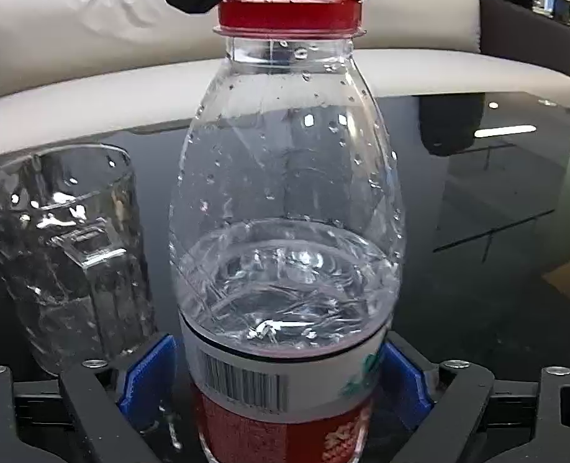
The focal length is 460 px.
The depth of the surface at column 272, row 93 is 0.093 m.
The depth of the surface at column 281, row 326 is 0.100 m.
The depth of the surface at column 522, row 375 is 0.196 m.
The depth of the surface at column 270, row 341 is 0.100 m.
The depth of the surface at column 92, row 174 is 0.211 m.
